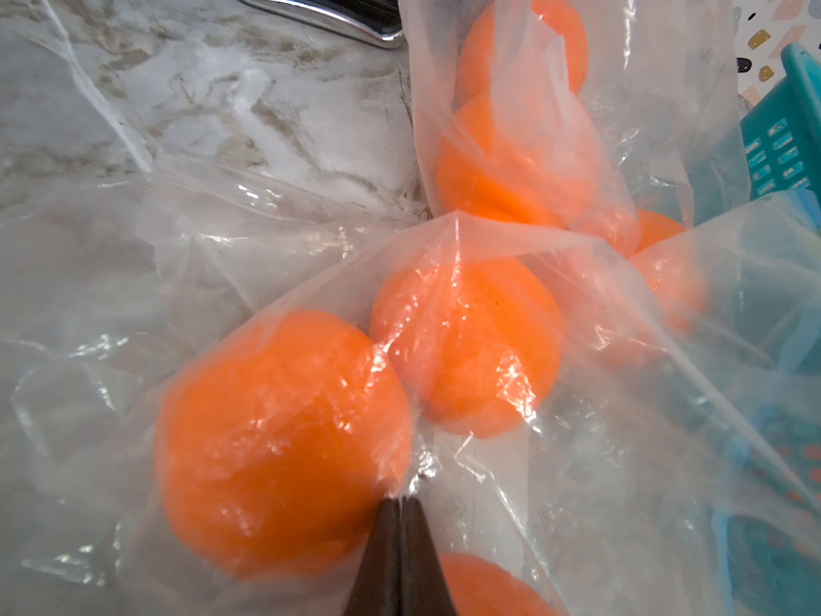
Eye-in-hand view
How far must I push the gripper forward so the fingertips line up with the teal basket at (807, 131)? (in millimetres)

~159 mm.

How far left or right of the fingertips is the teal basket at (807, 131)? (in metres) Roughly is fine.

Right by 0.23 m.

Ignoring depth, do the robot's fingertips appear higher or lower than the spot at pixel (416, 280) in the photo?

Lower.

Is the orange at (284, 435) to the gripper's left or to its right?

Left.

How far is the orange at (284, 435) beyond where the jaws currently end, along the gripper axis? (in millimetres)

~5 mm.

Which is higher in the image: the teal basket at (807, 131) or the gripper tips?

The teal basket at (807, 131).

